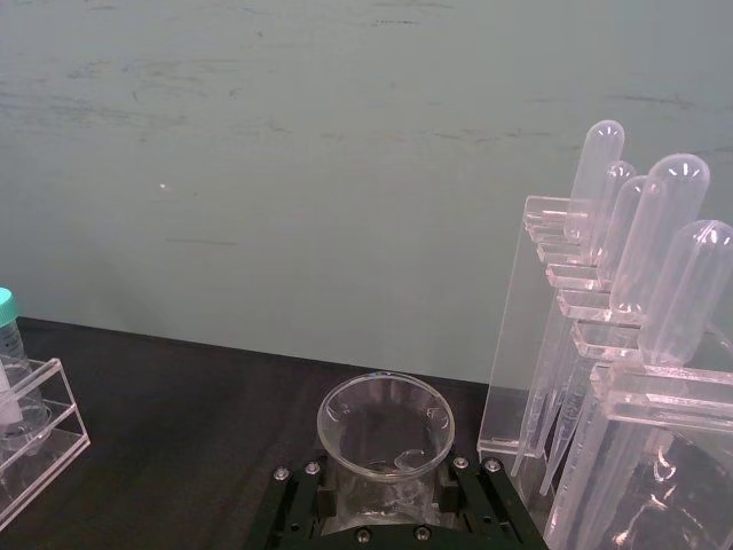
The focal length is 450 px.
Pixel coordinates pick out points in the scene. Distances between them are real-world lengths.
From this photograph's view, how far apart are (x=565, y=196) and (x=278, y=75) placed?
388 mm

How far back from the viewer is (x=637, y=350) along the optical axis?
12.9 centimetres

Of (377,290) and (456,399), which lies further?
(377,290)

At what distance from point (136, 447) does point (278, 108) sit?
433 millimetres

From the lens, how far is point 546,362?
0.247 meters

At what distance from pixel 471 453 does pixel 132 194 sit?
0.619 metres

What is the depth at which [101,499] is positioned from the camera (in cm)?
28.1

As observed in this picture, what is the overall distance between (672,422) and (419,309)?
0.577 meters

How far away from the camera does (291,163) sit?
615 millimetres

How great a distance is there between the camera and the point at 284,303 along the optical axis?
736 millimetres

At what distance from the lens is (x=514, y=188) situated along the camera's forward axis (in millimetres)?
569

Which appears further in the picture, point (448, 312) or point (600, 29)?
point (448, 312)

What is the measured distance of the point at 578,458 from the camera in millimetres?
159

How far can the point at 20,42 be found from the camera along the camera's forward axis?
0.609 m

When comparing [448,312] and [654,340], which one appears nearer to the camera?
[654,340]

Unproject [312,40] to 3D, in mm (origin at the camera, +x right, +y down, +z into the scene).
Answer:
(-63, -280, 534)

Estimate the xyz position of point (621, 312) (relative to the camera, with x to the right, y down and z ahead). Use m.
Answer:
(0.085, 0.012, 0.148)

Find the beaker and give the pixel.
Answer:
(383,426)
